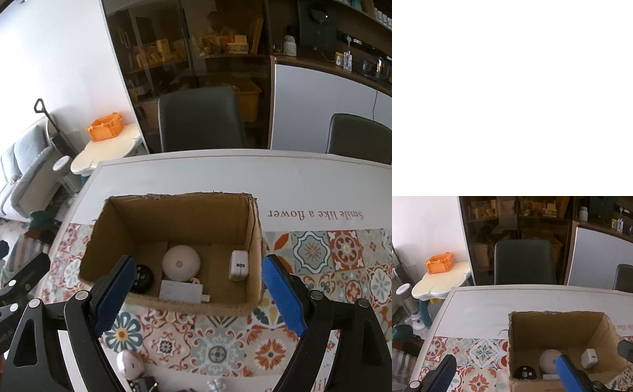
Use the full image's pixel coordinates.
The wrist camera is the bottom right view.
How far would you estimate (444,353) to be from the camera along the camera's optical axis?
14.73 inches

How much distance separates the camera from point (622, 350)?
0.372 ft

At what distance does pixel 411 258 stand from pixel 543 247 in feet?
5.390

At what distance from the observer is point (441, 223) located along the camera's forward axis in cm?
125.7

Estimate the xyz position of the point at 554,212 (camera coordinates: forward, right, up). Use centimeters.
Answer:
(97.0, 33.7, 67.7)

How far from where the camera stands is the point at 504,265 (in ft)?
2.922

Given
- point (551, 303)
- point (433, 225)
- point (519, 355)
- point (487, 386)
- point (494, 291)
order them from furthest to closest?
1. point (433, 225)
2. point (494, 291)
3. point (551, 303)
4. point (519, 355)
5. point (487, 386)

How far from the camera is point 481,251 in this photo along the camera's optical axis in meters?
1.188

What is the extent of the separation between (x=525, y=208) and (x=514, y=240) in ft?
1.268

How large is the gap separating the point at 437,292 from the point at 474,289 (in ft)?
2.087

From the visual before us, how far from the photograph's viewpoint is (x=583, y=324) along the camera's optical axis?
0.305m

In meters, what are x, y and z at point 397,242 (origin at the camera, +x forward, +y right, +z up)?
(1.314, -1.476, 0.770)

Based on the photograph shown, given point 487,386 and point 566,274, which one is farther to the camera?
point 566,274

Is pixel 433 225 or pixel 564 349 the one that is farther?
pixel 433 225

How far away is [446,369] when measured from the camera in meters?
0.085

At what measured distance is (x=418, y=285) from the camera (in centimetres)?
120.5

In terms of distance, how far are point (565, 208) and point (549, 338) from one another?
3.312 ft
